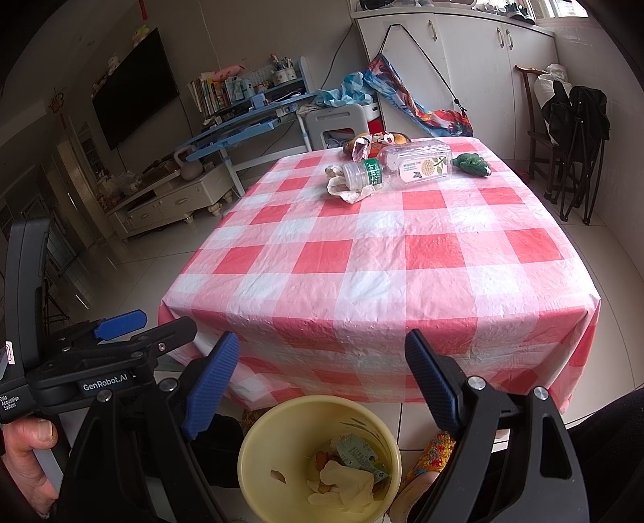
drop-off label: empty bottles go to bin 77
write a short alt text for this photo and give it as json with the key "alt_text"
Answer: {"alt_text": "a gripper in front of a table with a red and white checked cloth, with a pale yellow bin below"}
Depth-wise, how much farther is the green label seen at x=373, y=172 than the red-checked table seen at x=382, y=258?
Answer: 8.0 centimeters
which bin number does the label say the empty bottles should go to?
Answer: the label says they go to bin 77.
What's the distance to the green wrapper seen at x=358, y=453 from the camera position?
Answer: 39.0 centimeters
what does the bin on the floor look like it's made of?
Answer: it looks like it's made of plastic.
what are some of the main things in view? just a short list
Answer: table, checked tablecloth, clear plastic containers, bin, tv, blue desk, books, white cabinets
